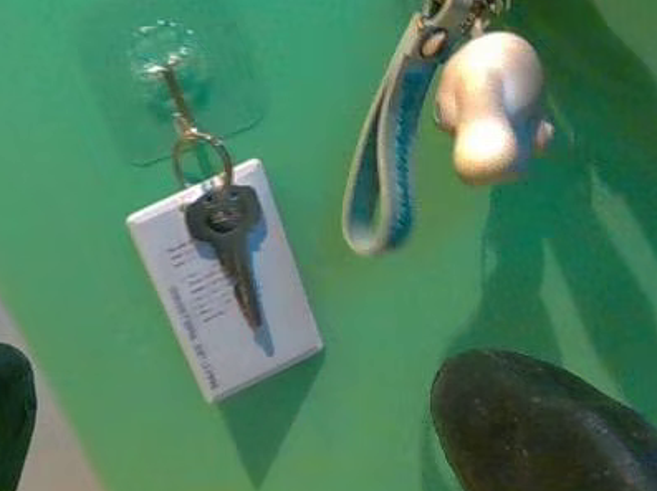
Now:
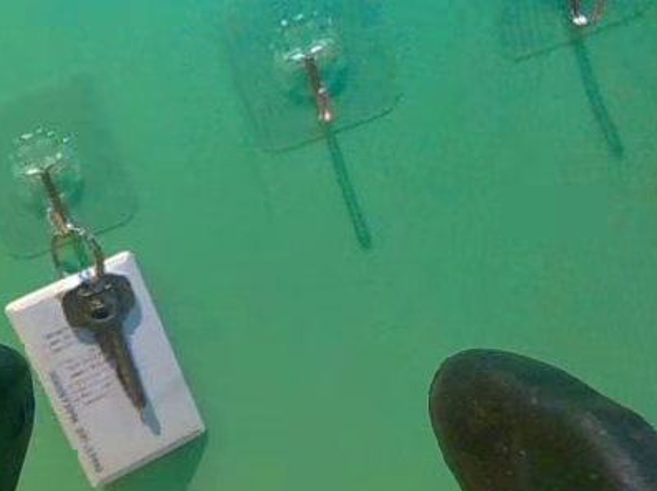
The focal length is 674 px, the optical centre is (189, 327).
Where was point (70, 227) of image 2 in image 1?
[194, 132]
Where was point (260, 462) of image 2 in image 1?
[380, 383]
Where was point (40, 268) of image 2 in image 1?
[160, 177]
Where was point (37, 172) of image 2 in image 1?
[159, 70]
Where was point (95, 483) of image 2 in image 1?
[209, 399]
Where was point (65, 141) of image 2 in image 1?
[190, 33]
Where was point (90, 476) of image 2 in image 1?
[204, 392]
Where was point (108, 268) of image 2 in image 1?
[235, 177]
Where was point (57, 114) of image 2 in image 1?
[182, 2]
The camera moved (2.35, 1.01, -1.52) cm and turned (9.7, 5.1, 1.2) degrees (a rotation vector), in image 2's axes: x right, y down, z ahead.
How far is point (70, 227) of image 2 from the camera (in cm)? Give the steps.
Same point in image 1: (194, 132)
Lens distortion: small
Corrected for the turn = (194, 132) rotated by (-9.7, -5.1, -1.2) degrees = (132, 251)
Shift in x = 132 - 70 = 62 px
Pixels from centre = 132 - 189 = -57 px
Depth = (focal length * move right - pixels from centre * move ahead) / shift = (674 * 2.35 - (-57) * (-1.52)) / 62 = (1583.9 - 86.64) / 62 = 1497.26 / 62 = 24.1 cm
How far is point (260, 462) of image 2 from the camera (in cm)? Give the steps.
Same point in image 1: (380, 383)
Lens distortion: small
Corrected for the turn = (380, 383) rotated by (-9.7, -5.1, -1.2) degrees = (323, 495)
Shift in x = 323 - 260 = 63 px
Pixels from centre = 323 - 189 = 134 px
Depth = (focal length * move right - pixels from centre * move ahead) / shift = (674 * 2.35 - 134 * (-1.52)) / 63 = (1583.9 - (-203.68)) / 63 = 1787.58 / 63 = 28.4 cm
